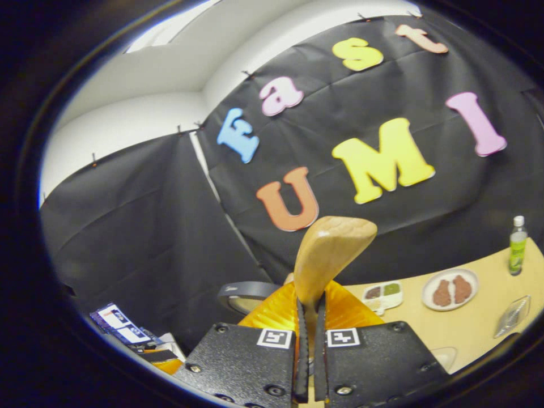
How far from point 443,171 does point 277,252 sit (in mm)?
899

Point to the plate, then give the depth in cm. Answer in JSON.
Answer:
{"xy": [450, 289], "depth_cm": 30.4}

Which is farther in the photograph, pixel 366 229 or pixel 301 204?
pixel 301 204

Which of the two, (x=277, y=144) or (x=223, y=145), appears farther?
(x=223, y=145)

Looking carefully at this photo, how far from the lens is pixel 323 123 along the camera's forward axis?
27.92 inches

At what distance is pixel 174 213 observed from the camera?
1089mm

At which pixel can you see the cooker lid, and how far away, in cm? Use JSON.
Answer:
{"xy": [242, 294], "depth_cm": 32.4}

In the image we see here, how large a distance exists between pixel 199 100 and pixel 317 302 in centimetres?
247.4

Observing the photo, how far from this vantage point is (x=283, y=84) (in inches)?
29.35

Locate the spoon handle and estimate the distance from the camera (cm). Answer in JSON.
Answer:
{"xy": [332, 255], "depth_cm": 8.3}

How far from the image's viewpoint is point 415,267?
0.58 metres

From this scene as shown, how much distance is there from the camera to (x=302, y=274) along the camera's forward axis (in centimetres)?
9.3

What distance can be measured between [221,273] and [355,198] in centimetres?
90.8

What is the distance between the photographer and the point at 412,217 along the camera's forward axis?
1.875ft

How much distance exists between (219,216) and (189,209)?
22.9cm

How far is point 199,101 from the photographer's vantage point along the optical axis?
5.856 ft

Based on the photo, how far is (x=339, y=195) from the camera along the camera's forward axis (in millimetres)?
749

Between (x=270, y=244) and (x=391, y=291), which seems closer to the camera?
(x=391, y=291)

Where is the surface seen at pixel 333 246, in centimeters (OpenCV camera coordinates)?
(2.9, 2.3, 8.0)

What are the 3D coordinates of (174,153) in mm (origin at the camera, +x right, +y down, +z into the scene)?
(-702, -396, 1106)
